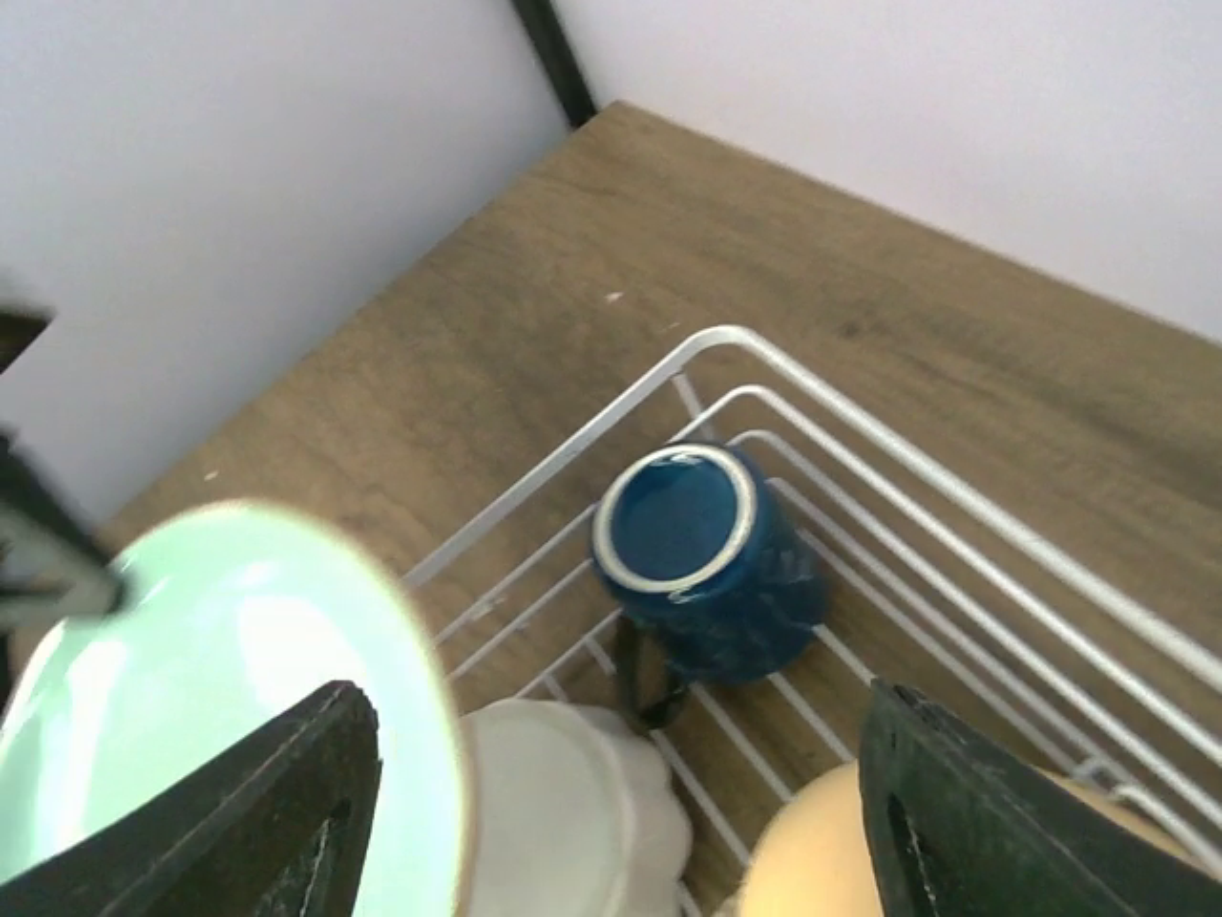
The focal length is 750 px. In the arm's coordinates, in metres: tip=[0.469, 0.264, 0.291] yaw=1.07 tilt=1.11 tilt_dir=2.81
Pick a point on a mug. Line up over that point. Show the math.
Mug: at (697, 554)
Going straight down, the gripper lands at: (790, 880)
Gap right in the picture ≈ -0.023 m
Gap up in the picture ≈ 0.117 m
Picture right, in the arm's axes = (cos(yaw), sin(yaw)) = (cos(1.07), sin(1.07)) = (0.480, 0.877)
Picture up, in the arm's axes = (-sin(yaw), cos(yaw)) = (-0.877, 0.480)
Move = gap right * picture right + gap up * picture up = -0.023 * (0.480, 0.877) + 0.117 * (-0.877, 0.480) = (-0.114, 0.036) m
Target = tip + move = (0.469, 0.264) + (-0.114, 0.036) = (0.355, 0.300) m
Length of the move = sqrt((-0.114)^2 + 0.036^2) = 0.120 m
Lined up already (within 0.02 m)? 0.120 >= 0.02, so no
